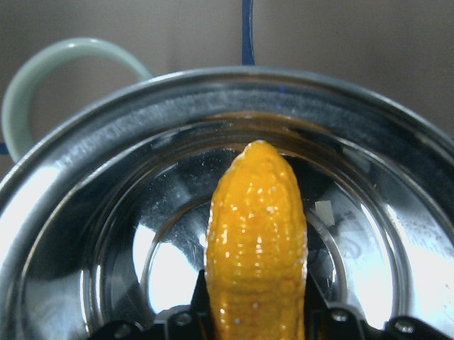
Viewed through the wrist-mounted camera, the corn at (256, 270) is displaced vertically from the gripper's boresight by 27 mm up.
